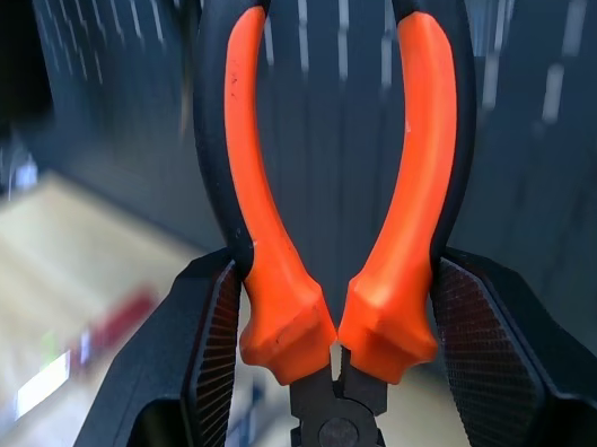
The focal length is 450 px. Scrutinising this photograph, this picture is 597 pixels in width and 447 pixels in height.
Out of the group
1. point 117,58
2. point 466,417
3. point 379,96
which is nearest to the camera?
point 466,417

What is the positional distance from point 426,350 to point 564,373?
0.103ft

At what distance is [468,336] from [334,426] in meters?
0.04

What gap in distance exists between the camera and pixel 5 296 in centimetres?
41.6

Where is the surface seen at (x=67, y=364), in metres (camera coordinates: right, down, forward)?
(-0.186, 0.113, 0.349)

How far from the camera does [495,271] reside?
8.0cm

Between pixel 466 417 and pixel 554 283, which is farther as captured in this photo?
pixel 554 283

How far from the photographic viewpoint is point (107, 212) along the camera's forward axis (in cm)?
50.5

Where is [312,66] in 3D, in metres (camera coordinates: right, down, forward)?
(0.006, -0.077, 0.215)

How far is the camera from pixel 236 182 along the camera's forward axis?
8.5 centimetres

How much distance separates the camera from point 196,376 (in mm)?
63

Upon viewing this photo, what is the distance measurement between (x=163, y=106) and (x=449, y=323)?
270mm

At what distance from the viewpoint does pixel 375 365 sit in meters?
0.09

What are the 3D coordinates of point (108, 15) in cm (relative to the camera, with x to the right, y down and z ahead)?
(-12.6, -13.8, 28.6)

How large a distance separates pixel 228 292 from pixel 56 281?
0.41m

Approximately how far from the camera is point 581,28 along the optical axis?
0.488 feet

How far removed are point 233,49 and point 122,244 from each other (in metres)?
0.42

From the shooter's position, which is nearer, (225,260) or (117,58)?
(225,260)

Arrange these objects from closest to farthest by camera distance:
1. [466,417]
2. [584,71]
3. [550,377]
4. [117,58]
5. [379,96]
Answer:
[550,377] → [466,417] → [584,71] → [379,96] → [117,58]

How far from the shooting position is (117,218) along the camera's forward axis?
1.615ft

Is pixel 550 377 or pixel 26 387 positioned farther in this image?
pixel 26 387

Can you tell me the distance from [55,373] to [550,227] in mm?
356

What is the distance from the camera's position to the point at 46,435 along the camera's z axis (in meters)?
0.30
